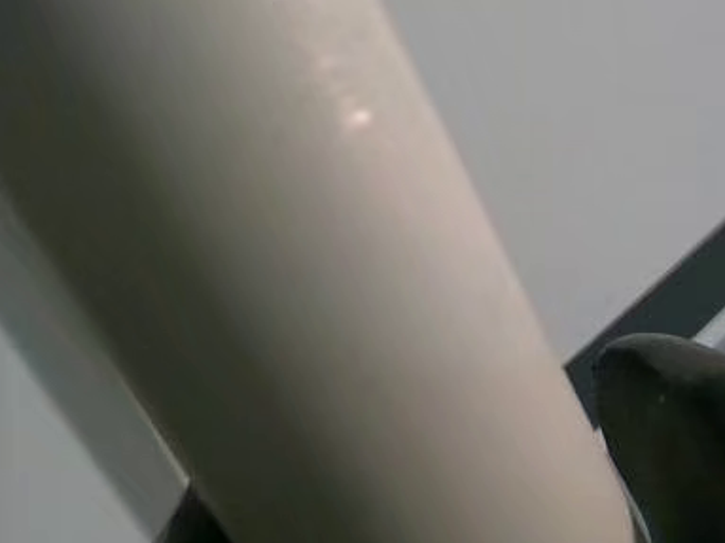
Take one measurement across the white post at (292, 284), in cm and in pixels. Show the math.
True span ≈ 3.1 cm
Edge pixels: (135, 388), (463, 171)
Span in the image = sqrt((463 - 135)^2 + (388 - 171)^2) = 393 px
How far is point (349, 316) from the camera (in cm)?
5.5
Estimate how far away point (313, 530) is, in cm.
5.9
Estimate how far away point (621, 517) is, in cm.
6.6
